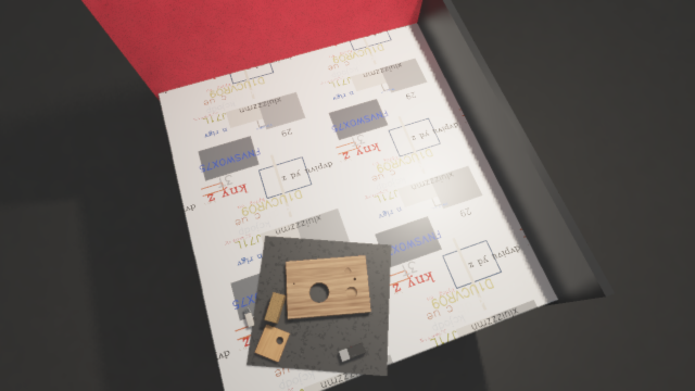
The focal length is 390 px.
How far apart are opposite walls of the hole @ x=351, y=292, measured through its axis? ~0.027 m.
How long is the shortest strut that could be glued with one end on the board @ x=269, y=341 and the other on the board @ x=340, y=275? ~0.028 m.
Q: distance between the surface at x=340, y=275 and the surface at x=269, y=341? ~0.217 m.
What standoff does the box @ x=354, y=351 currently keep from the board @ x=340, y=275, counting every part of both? ~0.065 m.
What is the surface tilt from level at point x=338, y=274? ~1°.
